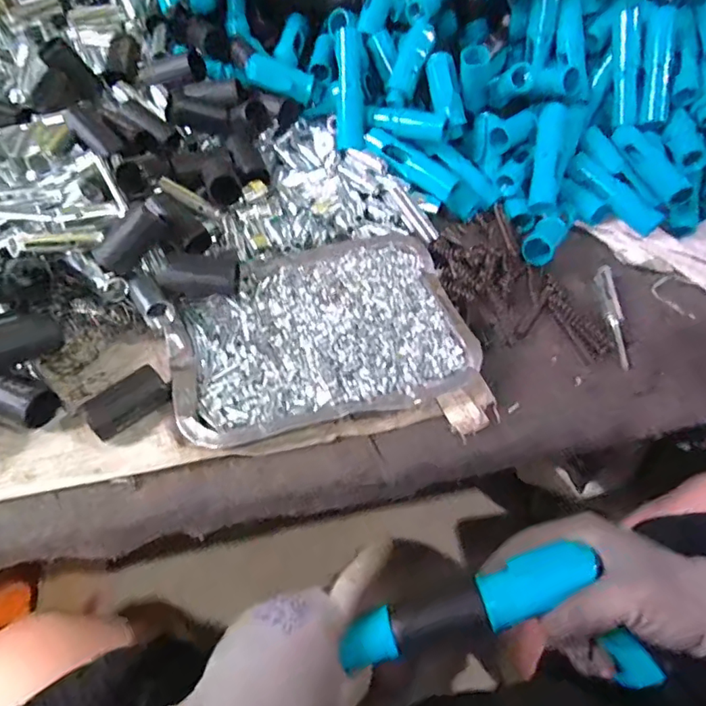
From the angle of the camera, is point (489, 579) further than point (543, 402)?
No

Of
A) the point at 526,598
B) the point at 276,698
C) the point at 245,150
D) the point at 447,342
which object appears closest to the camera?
the point at 276,698

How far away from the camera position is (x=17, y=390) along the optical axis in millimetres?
393

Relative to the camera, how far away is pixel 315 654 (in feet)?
1.02

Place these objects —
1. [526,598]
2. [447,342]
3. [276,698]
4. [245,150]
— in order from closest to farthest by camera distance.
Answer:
1. [276,698]
2. [526,598]
3. [447,342]
4. [245,150]

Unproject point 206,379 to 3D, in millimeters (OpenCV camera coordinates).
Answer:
(-121, 22, 437)

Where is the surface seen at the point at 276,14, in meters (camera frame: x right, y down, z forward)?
(-0.100, -0.440, 0.696)

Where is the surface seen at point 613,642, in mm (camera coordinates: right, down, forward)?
(169, 189, 337)

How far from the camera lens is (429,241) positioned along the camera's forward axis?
0.56 meters

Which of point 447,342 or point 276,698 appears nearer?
point 276,698

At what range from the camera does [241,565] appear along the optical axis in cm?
89.7

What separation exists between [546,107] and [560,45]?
9.9 centimetres

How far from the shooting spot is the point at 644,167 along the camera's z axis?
602mm

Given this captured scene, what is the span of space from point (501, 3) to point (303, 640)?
2.362ft

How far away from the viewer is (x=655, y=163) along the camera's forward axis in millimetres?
597

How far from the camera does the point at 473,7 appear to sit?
663mm

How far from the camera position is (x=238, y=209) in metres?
0.54

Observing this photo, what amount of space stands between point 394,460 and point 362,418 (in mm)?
44

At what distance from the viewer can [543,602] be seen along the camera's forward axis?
12.74 inches

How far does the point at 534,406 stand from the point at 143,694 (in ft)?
1.25

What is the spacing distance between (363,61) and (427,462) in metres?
0.47

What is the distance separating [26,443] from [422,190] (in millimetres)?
458

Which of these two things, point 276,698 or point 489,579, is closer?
point 276,698
